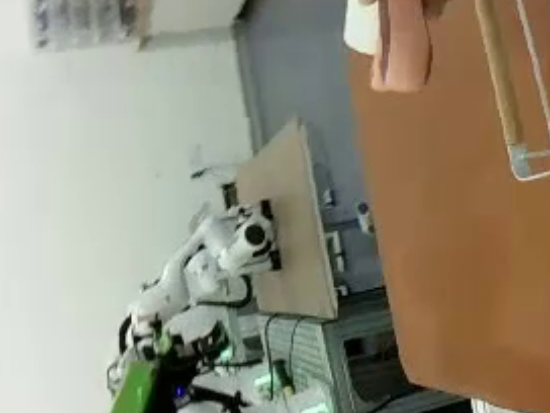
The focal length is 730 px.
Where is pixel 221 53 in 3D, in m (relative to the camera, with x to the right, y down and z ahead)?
(-0.441, -1.203, 5.718)

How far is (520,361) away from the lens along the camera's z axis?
836 millimetres

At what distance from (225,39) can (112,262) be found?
194.8 cm

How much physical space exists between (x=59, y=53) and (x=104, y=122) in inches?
25.27

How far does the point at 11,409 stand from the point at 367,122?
4.786 m

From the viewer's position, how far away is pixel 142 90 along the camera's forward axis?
5.555 meters

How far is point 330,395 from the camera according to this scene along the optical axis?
212.3 cm

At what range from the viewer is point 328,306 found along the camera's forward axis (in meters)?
2.132

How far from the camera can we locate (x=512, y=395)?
863 mm

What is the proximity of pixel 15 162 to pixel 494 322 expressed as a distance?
16.273 ft

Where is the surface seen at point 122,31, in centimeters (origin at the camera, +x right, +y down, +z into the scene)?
(-118.6, -131.6, 540.4)

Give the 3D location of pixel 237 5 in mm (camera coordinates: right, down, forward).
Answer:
(-308, -1519, 5418)

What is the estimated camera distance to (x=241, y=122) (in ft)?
18.878

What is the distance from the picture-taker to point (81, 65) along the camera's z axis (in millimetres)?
5441

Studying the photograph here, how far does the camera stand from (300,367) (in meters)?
2.466

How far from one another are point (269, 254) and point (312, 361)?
51.3 centimetres

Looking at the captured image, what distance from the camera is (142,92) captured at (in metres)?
5.554
